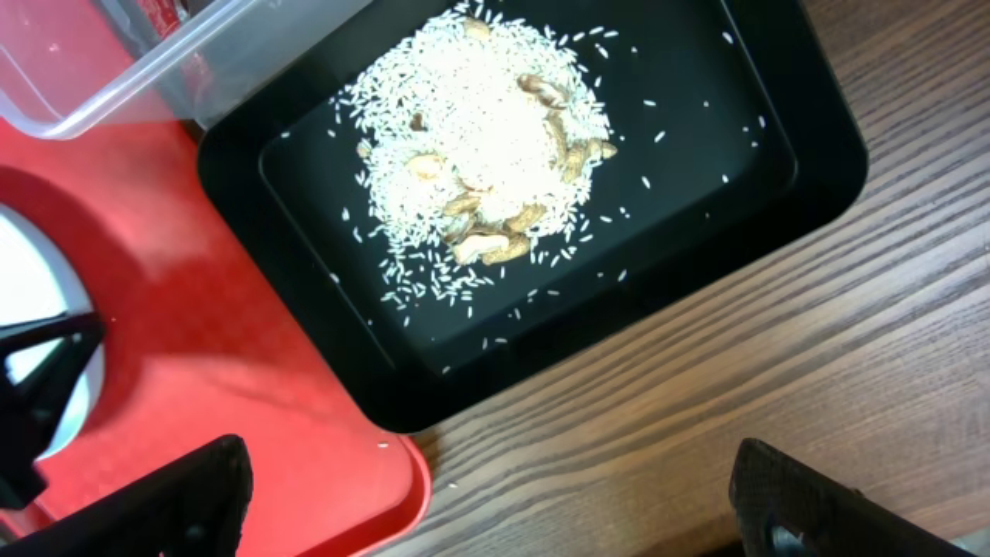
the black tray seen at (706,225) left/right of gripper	right
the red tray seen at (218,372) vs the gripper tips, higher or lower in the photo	higher
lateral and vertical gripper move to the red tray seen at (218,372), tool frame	17.5 centimeters to the left / 11.6 centimeters down
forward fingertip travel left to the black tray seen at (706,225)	18.0 centimeters
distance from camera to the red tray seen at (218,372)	31.9 centimeters
